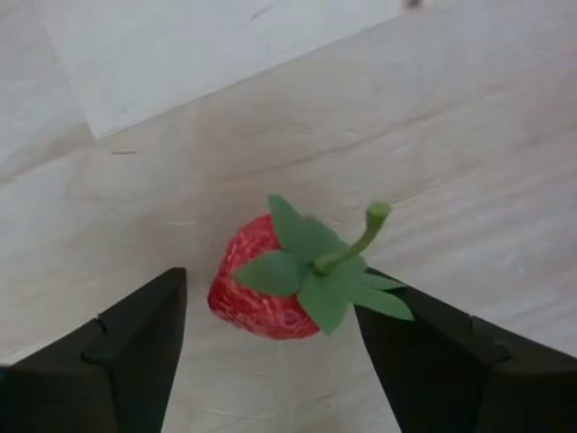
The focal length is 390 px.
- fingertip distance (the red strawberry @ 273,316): 1.6cm
